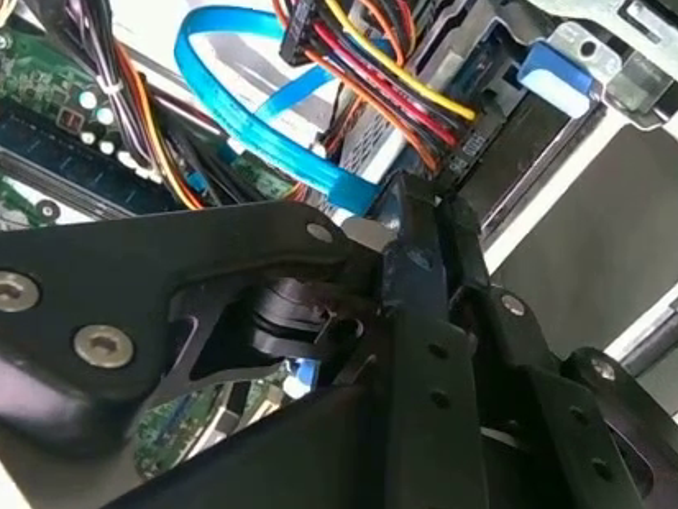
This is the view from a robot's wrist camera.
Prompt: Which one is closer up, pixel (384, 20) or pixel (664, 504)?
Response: Pixel (664, 504)

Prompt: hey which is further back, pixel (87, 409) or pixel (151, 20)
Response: Pixel (151, 20)

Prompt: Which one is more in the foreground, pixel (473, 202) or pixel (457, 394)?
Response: Pixel (457, 394)

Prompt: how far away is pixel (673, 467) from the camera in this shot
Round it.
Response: 0.10 m

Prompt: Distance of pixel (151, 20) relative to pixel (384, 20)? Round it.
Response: 0.16 m

